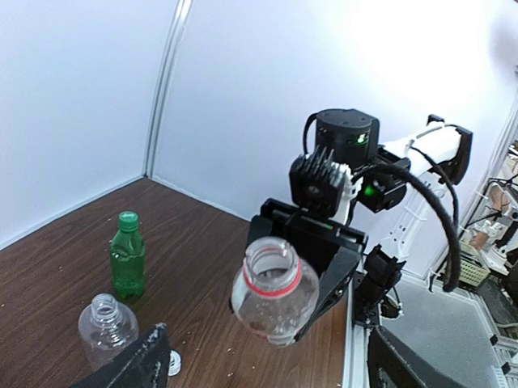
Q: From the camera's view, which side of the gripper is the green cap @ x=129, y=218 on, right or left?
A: left
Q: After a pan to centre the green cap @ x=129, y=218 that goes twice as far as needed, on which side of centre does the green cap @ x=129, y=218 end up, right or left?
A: right
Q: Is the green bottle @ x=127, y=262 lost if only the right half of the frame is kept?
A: yes
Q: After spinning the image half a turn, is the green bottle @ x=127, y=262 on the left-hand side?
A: no
